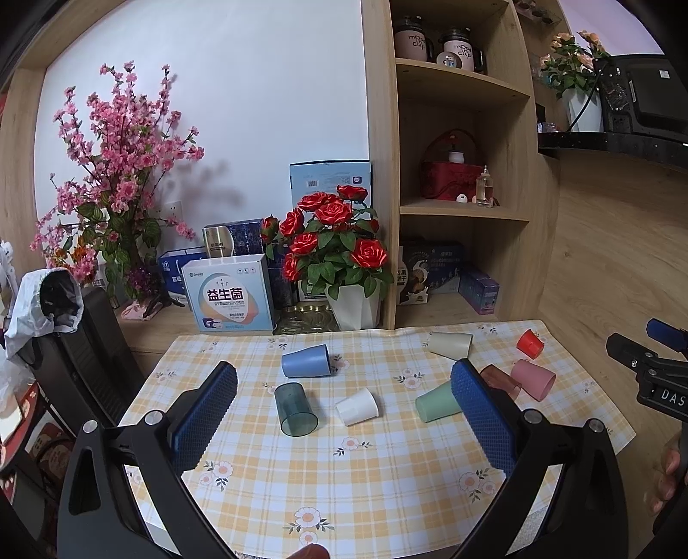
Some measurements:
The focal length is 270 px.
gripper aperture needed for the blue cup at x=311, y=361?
Around 63 mm.
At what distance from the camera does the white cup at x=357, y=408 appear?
Around 441 mm.
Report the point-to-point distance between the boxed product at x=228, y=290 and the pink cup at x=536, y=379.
Around 852 mm.
